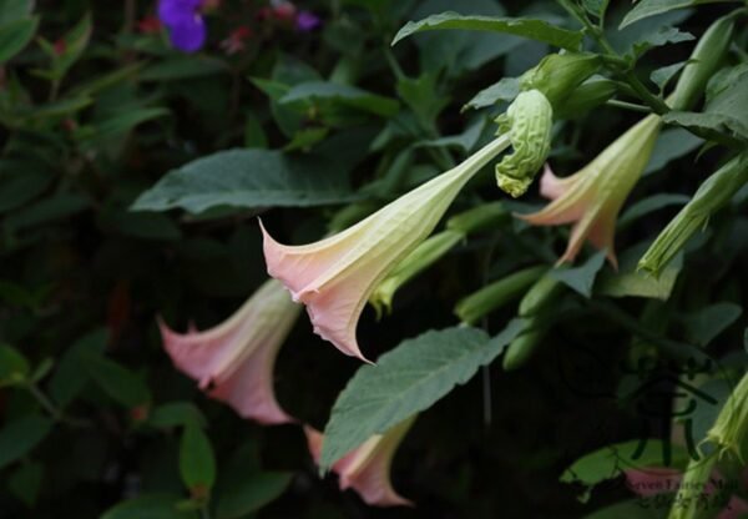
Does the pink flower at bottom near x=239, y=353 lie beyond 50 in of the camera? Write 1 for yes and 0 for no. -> 1
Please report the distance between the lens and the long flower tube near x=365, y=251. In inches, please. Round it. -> 46 in
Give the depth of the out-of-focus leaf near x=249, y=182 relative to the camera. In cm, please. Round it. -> 157 cm
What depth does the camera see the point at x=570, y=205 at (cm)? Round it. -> 142 cm
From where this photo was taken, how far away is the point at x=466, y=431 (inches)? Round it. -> 75 in
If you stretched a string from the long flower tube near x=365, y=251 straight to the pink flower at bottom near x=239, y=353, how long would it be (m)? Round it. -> 0.48 m
